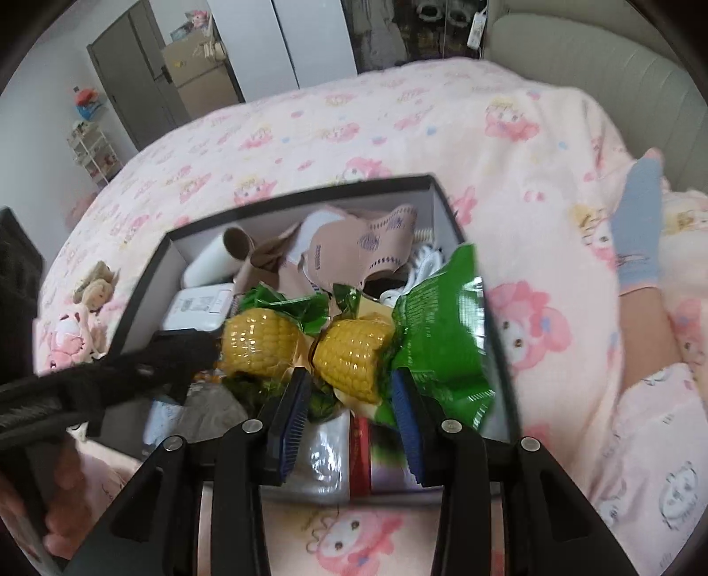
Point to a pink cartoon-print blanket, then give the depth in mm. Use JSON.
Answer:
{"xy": [398, 120], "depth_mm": 415}

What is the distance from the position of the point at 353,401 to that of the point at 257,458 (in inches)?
3.36

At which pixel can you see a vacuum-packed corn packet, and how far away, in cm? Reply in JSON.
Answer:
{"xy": [354, 355], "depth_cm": 14.4}

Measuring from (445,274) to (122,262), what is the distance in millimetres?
583

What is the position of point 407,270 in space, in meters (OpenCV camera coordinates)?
(0.042, -0.024, 0.195)

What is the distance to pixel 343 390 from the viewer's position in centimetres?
15.0

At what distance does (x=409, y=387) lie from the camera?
10.2 centimetres

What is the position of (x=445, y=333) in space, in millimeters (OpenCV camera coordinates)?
(47, 15, 128)

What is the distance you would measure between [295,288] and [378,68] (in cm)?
183.3

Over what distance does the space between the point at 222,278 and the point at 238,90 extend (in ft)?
6.215

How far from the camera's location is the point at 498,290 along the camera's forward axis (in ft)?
0.659

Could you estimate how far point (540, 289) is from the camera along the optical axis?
0.178 m

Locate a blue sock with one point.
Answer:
[637, 231]

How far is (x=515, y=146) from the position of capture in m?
0.249

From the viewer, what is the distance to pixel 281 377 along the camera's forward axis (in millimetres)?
154

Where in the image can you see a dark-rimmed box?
(310, 188)

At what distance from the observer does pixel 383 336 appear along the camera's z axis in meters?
0.144

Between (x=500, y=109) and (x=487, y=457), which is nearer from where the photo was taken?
(x=487, y=457)

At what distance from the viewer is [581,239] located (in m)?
0.181

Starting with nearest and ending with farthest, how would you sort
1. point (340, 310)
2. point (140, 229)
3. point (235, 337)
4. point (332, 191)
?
point (235, 337)
point (340, 310)
point (332, 191)
point (140, 229)
